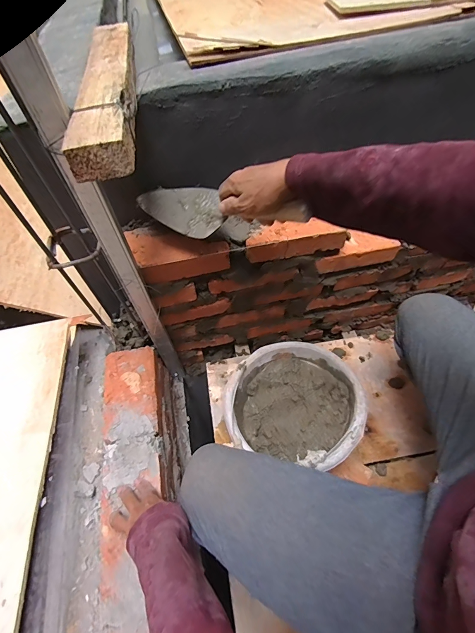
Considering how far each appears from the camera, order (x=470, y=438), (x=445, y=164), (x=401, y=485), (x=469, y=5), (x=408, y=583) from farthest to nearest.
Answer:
(x=401, y=485) > (x=469, y=5) > (x=470, y=438) > (x=408, y=583) > (x=445, y=164)

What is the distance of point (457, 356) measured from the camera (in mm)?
512

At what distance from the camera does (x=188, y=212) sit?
21.17 inches

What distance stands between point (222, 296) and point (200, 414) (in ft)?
1.536

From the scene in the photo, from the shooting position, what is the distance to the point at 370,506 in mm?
421

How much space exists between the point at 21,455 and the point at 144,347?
28.8 centimetres

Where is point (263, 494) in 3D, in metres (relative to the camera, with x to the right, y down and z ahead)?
(0.034, 0.227, 0.416)

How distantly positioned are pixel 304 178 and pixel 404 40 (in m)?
0.326

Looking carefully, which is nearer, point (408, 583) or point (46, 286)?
point (408, 583)

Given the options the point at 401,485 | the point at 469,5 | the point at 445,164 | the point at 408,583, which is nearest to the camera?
the point at 445,164

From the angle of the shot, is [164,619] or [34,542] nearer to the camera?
[164,619]

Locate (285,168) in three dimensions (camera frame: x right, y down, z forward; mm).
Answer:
(55, -172, 378)

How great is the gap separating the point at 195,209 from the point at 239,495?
430 millimetres

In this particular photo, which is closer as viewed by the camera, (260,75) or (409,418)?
(260,75)

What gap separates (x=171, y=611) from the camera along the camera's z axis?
31.5 centimetres

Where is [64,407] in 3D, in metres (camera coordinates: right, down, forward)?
(-0.347, 0.183, 0.655)

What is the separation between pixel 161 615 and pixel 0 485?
1.349 feet

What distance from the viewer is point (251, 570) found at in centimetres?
38.3

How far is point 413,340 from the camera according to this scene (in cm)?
58.1

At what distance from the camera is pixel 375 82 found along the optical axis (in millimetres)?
517

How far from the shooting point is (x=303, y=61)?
47.9cm

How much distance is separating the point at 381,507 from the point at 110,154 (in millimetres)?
522

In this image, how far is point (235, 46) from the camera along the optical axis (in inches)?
19.00
